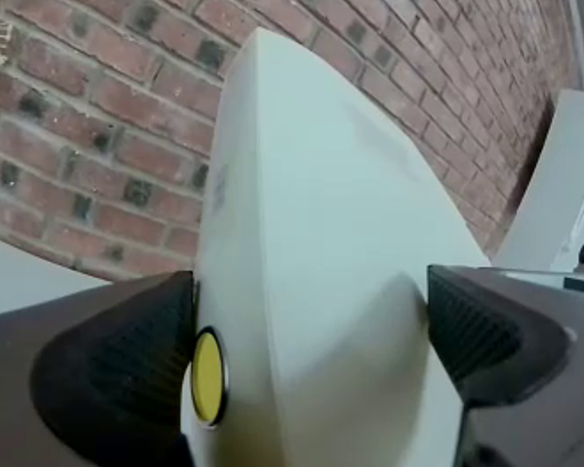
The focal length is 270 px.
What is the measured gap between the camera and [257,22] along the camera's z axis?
1.016 ft

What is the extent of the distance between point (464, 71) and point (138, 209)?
80.2 cm

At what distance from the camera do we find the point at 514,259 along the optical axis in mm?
958

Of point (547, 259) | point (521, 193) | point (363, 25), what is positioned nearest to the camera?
point (363, 25)

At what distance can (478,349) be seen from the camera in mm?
72

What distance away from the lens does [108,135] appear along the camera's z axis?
32.4 cm

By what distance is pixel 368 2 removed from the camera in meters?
0.35

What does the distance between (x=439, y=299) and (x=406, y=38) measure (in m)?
0.55

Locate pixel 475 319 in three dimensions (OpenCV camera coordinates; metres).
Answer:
(0.053, 0.029, 0.073)

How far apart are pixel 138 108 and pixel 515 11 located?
1120mm

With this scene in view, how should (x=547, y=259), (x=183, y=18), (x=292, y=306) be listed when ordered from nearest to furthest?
(x=292, y=306)
(x=183, y=18)
(x=547, y=259)

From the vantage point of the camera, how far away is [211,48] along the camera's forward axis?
31.1 cm

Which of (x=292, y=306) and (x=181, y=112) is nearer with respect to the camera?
(x=292, y=306)

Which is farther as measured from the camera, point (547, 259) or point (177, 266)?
point (547, 259)

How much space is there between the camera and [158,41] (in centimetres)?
28.0

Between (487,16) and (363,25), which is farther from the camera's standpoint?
(487,16)

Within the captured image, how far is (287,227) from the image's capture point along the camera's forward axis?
0.09m

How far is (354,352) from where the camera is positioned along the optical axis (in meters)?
0.09

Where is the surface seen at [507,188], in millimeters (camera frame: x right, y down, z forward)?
(928, -137, 949)

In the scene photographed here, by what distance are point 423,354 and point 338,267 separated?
0.05 metres

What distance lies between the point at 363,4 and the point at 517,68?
755mm

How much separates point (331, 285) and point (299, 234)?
0.02 meters

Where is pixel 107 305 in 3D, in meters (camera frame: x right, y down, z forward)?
(-0.049, 0.022, 0.068)
